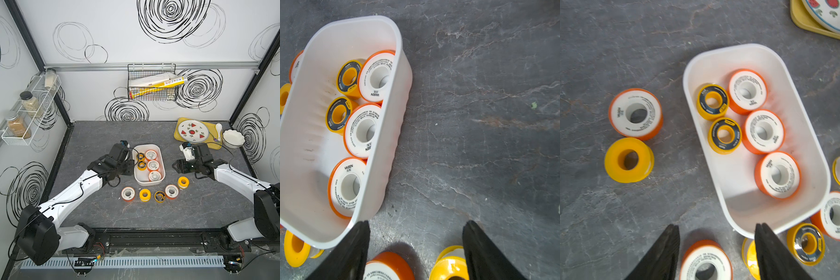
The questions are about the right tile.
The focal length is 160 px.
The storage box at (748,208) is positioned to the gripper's right.
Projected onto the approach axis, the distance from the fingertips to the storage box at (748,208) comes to 12 cm.
